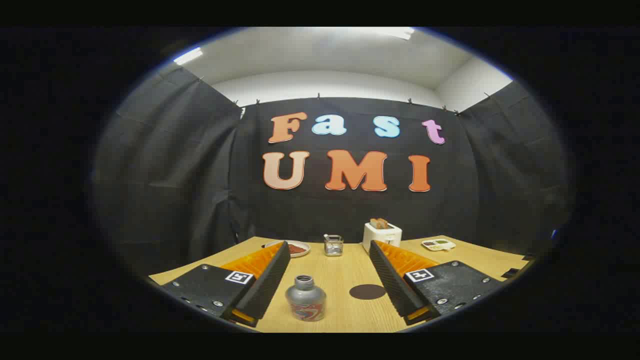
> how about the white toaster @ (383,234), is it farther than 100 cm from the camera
no
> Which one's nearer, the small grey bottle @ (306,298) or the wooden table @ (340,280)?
It's the small grey bottle.
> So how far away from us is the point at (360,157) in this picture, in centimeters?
About 89 cm.
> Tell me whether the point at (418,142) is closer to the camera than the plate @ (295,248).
no
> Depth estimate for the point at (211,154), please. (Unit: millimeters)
Roughly 816 mm.
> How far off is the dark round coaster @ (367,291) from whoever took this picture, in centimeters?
Depth: 36 cm.
